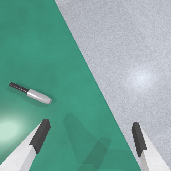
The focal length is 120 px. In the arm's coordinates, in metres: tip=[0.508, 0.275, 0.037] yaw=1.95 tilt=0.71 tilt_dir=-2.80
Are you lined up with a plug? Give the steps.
Plug: at (32, 93)
Where the gripper would land if lowered vertically: (91, 121)
Offset right in the picture ≈ -0.081 m
Offset up in the picture ≈ 0.035 m
Picture right, in the arm's axes = (cos(yaw), sin(yaw)) = (cos(1.95), sin(1.95)) = (-0.370, 0.929)
Picture up, in the arm's axes = (-sin(yaw), cos(yaw)) = (-0.929, -0.370)
Move = offset right × picture right + offset up × picture up = -0.081 × (-0.370, 0.929) + 0.035 × (-0.929, -0.370) = (-0.003, -0.088) m
Target = tip + move = (0.508, 0.275) + (-0.003, -0.088) = (0.505, 0.187) m
Distance to move = √((-0.003)² + (-0.088)²) = 0.088 m
Lined up (within 0.02 m)? 0.088 ≥ 0.02, so no
